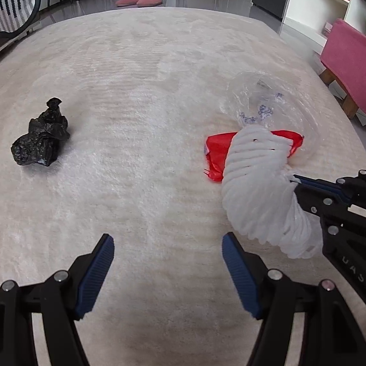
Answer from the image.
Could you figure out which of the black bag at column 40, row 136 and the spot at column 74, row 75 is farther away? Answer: the spot at column 74, row 75
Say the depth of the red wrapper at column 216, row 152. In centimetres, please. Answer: 23.8 centimetres
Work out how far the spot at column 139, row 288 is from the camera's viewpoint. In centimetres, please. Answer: 16.9 centimetres
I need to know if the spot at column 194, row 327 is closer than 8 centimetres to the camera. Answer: no
